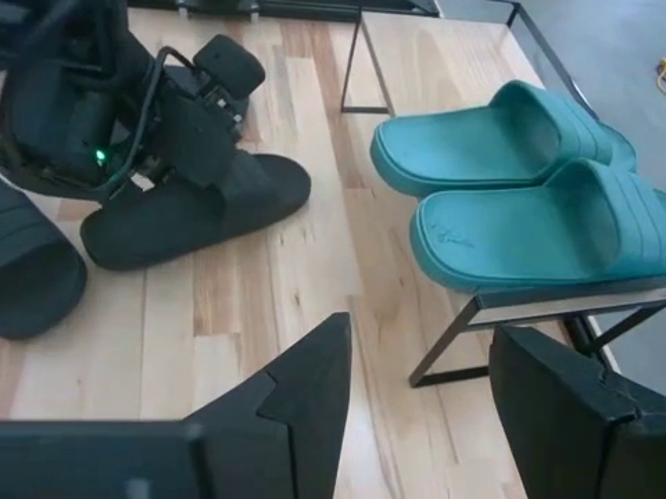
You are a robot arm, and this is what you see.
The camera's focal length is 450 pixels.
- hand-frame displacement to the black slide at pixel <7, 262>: 12.9 inches left, 3.5 inches down, 10.0 inches forward.
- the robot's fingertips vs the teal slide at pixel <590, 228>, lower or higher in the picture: Lower.
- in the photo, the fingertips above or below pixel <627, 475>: Above.
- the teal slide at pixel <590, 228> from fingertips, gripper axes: 6.2 inches right, 2.1 inches down, 9.6 inches forward.
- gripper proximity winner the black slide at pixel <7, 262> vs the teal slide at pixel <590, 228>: The teal slide.
